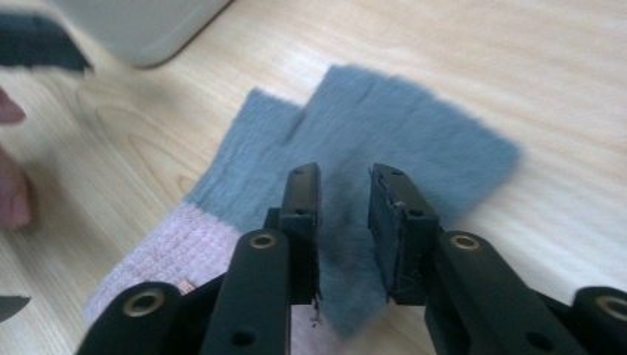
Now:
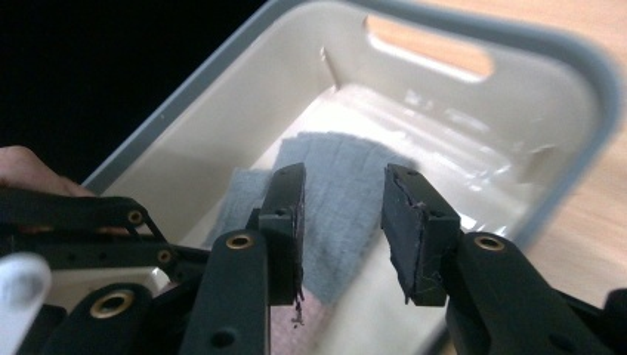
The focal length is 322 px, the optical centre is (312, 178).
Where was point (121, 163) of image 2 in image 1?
moved
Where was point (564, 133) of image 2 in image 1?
out of view
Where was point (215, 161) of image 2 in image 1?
out of view
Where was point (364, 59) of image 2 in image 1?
out of view
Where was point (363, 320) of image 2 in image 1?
out of view
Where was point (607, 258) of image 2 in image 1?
out of view
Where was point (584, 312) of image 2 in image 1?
on the gripper
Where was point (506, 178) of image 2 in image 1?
out of view
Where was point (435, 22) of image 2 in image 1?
out of view
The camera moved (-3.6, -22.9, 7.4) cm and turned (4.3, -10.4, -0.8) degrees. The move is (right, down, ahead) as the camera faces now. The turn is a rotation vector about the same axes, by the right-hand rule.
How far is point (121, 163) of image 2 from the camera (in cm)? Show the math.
Same point in image 1: it moved, so can't triangulate
Estimated depth ≈ 19.6 cm
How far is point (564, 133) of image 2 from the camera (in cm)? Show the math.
Same point in image 1: out of view, so can't triangulate
Estimated depth ≈ 14.0 cm
